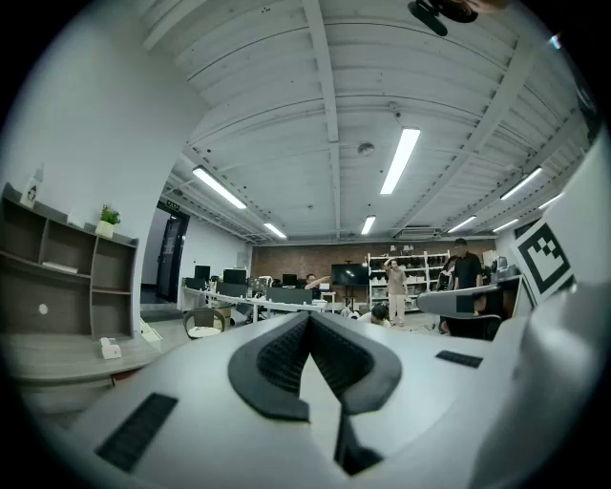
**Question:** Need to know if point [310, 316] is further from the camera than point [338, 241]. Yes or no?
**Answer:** no

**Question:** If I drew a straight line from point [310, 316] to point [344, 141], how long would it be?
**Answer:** around 188cm

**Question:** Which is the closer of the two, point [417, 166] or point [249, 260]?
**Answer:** point [417, 166]

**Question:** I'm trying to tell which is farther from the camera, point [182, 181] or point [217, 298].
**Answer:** point [217, 298]

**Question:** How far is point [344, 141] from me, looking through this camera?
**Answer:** around 145cm

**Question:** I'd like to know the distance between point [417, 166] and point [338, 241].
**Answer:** around 323cm

